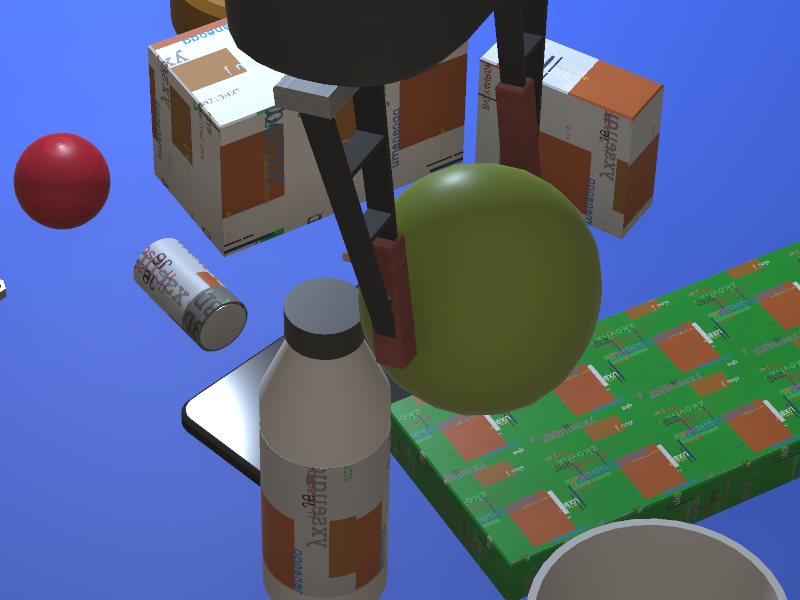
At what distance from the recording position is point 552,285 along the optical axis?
2.434ft

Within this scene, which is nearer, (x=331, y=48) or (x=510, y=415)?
(x=331, y=48)

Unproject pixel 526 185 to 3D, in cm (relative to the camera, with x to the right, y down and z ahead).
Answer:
(3.2, -2.9, 75.3)

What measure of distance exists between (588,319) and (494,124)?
0.569 metres

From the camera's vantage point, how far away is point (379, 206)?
71.5 cm

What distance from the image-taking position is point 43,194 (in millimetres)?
1291

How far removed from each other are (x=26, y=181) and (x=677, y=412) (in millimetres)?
306

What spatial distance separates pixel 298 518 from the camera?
3.667ft

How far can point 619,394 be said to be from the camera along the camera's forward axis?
1.218 m

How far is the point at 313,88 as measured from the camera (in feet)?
2.187

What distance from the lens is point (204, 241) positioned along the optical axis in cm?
131.6

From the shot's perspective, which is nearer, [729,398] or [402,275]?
[402,275]

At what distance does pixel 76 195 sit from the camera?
129.3cm

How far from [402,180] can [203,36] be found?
11.5 centimetres

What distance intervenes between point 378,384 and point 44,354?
222mm

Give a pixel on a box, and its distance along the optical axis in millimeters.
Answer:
[586, 134], 1293 millimeters

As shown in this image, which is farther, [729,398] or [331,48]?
[729,398]

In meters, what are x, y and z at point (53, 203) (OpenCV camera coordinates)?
(-0.152, -0.042, 1.292)

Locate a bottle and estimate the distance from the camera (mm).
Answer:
[324, 452], 1090 mm
